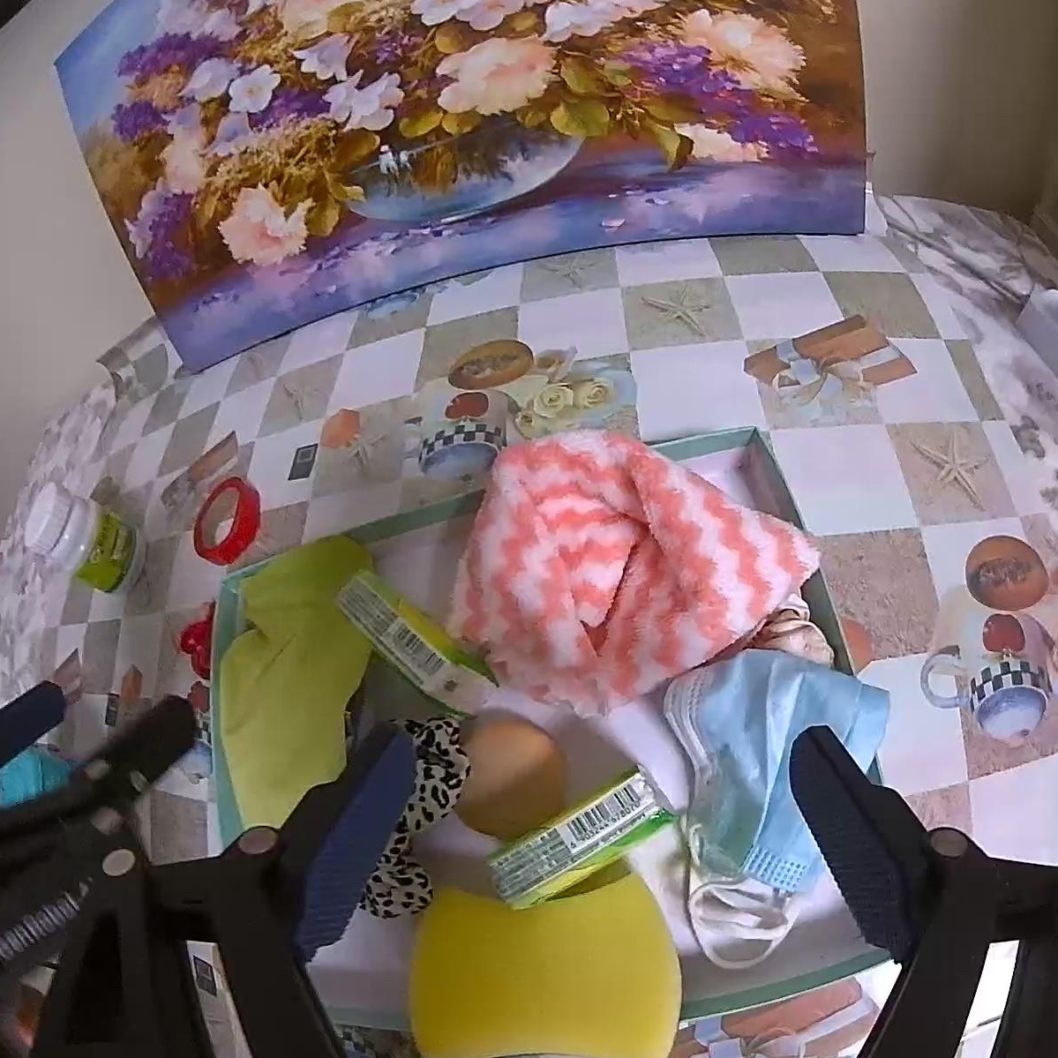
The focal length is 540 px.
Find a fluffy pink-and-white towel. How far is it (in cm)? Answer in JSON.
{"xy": [610, 568], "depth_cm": 21.4}
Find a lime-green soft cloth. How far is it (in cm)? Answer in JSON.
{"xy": [290, 676], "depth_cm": 21.9}
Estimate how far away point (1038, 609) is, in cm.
20.3
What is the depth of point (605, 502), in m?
0.214
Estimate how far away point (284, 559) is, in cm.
24.1
